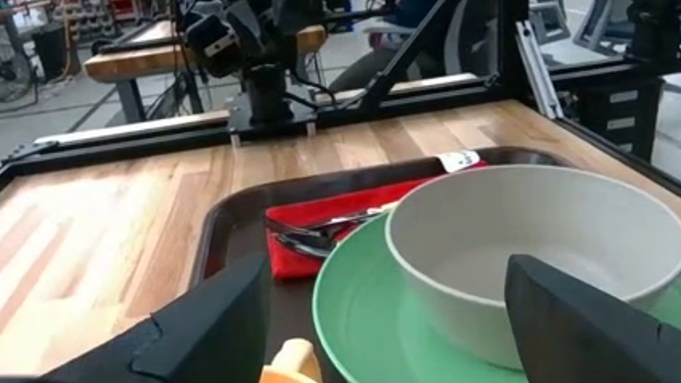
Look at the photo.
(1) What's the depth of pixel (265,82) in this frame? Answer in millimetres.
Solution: 720 millimetres.
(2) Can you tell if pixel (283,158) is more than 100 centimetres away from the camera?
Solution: No.
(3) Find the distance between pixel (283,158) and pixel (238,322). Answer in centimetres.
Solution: 59 centimetres.
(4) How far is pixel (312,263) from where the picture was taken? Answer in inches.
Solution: 16 inches.
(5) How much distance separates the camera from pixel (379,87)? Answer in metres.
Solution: 0.75 metres.
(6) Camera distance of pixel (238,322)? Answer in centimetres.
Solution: 8 centimetres.
